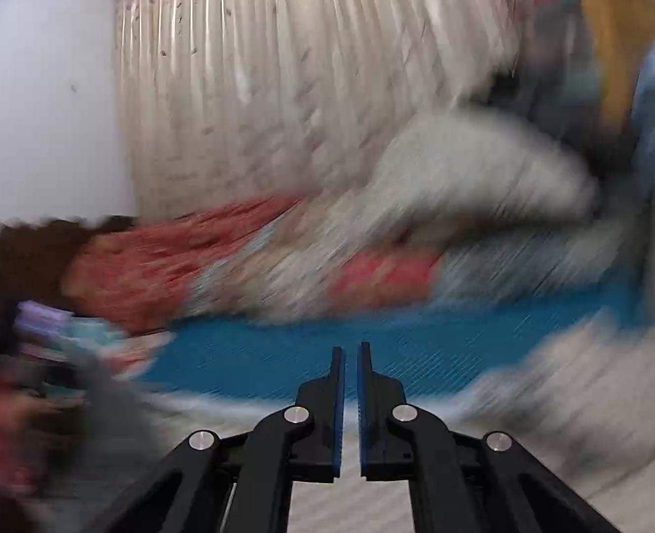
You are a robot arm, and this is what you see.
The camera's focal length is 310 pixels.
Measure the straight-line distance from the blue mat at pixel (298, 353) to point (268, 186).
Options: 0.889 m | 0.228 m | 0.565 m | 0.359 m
0.889 m
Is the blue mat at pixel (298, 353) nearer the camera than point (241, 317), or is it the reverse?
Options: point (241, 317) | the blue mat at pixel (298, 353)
the blue mat at pixel (298, 353)
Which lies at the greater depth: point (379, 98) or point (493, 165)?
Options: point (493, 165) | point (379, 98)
point (379, 98)
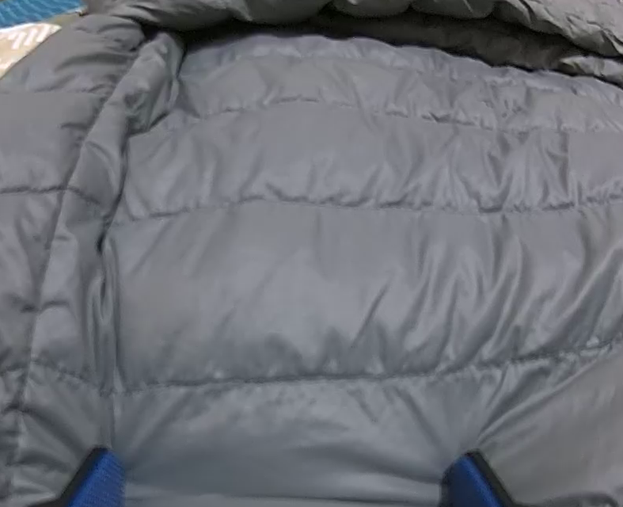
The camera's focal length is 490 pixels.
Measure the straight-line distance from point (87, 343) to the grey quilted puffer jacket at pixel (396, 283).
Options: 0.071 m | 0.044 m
0.071 m
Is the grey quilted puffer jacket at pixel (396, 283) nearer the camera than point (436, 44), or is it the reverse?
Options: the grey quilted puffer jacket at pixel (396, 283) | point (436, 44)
the grey quilted puffer jacket at pixel (396, 283)
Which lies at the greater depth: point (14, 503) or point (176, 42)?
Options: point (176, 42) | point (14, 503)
point (176, 42)
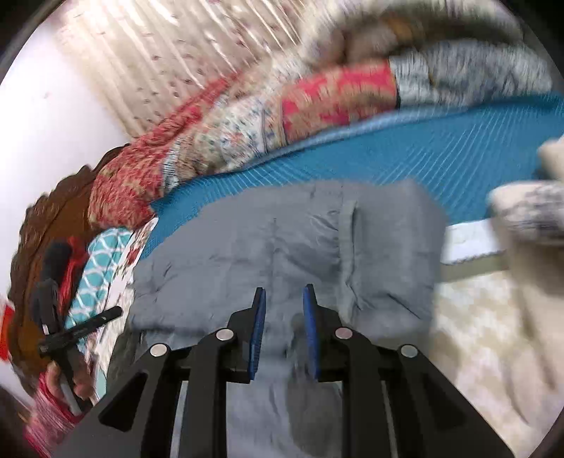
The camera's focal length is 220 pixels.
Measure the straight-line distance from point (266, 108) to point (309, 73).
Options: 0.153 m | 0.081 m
0.153 m
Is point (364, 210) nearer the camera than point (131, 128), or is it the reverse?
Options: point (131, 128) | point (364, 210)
point (364, 210)
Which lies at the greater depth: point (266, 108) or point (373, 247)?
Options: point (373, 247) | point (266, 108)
point (266, 108)
